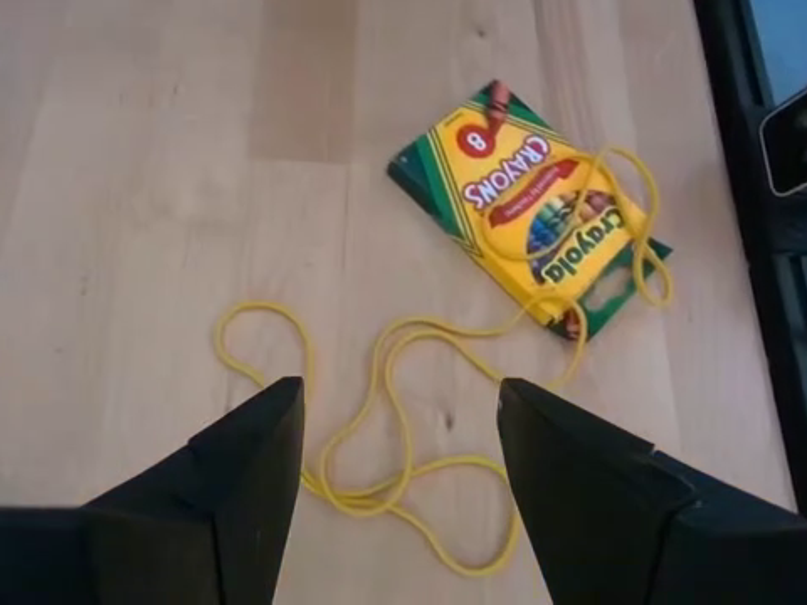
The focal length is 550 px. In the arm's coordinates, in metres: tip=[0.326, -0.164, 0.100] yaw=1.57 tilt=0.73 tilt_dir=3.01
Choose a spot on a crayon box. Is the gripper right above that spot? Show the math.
Crayon box: pixel (530, 200)
Spot straight below the gripper: (346, 457)
Offset right in the picture ≈ 0.079 m
Offset up in the picture ≈ 0.107 m
Picture right, in the arm's axes = (cos(yaw), sin(yaw)) = (cos(1.57), sin(1.57)) = (0.001, 1.000)
Picture up, in the arm's axes = (-sin(yaw), cos(yaw)) = (-1.000, 0.001)
Move = offset right × picture right + offset up × picture up = 0.079 × (0.001, 1.000) + 0.107 × (-1.000, 0.001) = (-0.107, 0.079) m
New position = tip + move = (0.326, -0.164) + (-0.107, 0.079) = (0.219, -0.085) m
Length of the move = √((-0.107)² + 0.079²) = 0.133 m
Lined up (within 0.02 m)? 0.133 ≥ 0.02, so no
